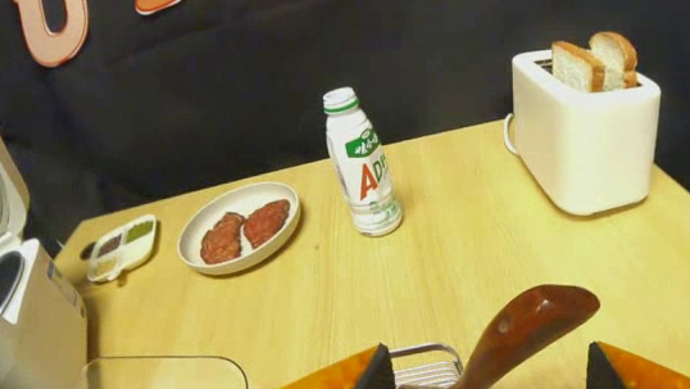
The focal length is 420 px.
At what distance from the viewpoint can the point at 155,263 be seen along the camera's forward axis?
0.621 m

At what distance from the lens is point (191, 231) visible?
0.628 m

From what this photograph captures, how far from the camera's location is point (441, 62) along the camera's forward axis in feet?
2.297

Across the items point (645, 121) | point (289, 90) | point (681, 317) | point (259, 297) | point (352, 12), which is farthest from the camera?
point (289, 90)

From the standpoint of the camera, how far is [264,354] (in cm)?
39.6

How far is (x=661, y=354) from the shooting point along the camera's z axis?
233 mm

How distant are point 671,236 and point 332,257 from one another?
1.286ft

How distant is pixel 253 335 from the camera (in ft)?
1.398

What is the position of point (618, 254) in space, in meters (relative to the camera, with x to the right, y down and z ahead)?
(0.268, 0.075, 0.341)

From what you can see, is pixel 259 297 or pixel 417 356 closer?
pixel 417 356

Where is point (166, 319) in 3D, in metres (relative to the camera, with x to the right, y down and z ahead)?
(-0.253, 0.183, 0.492)

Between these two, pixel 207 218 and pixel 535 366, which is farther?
pixel 207 218

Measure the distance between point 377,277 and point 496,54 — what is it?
0.521 m

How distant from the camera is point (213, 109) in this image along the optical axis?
0.785 meters

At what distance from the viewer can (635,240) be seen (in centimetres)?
34.7

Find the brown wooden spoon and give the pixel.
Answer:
(496, 357)

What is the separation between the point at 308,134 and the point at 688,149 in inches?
34.27

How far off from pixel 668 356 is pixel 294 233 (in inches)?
18.74
